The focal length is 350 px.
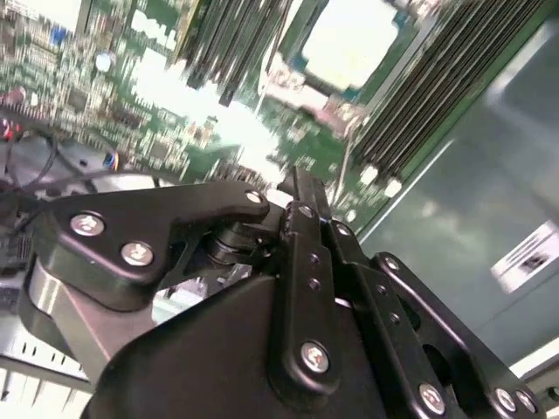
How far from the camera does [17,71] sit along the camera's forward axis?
0.701 ft

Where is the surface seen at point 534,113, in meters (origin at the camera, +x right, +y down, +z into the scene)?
(0.135, -0.050, 0.180)

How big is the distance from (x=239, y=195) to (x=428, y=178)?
16.9 centimetres

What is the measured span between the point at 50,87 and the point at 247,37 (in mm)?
132

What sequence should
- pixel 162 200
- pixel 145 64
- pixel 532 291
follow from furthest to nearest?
pixel 145 64, pixel 532 291, pixel 162 200

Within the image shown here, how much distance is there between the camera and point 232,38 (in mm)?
201

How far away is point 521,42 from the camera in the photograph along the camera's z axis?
202 millimetres

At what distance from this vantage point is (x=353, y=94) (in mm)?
215

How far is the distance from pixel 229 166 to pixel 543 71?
197mm

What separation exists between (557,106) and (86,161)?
299 mm

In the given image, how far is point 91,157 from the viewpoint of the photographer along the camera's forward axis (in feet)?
0.850

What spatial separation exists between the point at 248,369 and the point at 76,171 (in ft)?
0.769

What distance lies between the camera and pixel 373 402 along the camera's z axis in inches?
2.68

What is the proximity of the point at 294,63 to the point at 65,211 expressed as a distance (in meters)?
0.169

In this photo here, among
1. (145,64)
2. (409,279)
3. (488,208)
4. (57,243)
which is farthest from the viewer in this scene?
(145,64)

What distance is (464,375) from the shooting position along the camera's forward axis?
0.088 m

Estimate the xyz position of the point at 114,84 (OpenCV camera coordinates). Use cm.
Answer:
(-10.4, -7.8, 21.8)

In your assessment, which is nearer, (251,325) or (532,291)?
(251,325)

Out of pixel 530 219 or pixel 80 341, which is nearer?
pixel 80 341

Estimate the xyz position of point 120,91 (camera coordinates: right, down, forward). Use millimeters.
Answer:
(-101, -75, 220)

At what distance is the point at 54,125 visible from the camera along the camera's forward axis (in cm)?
23.3

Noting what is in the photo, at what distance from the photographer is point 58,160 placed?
242 mm
